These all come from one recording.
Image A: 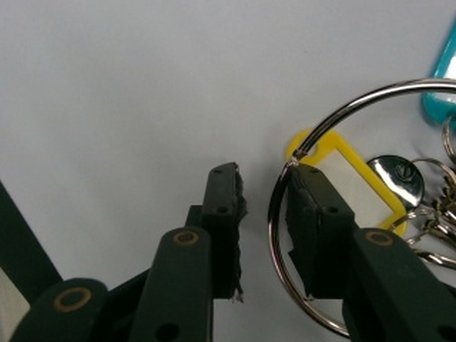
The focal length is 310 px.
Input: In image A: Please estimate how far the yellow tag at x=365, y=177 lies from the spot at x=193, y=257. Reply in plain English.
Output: My estimate is 6.8 cm.
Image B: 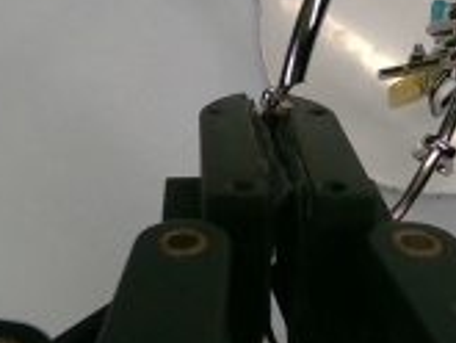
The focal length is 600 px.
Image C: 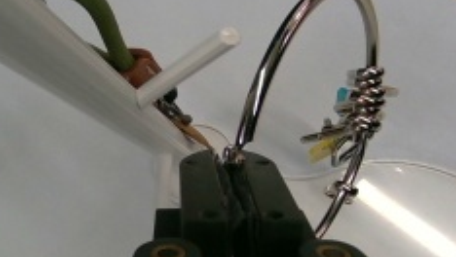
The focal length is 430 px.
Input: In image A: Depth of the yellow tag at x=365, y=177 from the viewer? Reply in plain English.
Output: Maybe 10.2 cm.
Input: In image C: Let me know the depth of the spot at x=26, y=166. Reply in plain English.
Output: 32.7 cm, roughly.
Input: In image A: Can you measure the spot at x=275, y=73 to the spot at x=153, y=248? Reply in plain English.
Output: I'd say 8.1 cm.
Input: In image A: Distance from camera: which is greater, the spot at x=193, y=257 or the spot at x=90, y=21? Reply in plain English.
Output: It's the spot at x=90, y=21.
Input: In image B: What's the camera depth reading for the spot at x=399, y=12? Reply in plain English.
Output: Roughly 29.1 cm from the viewpoint.
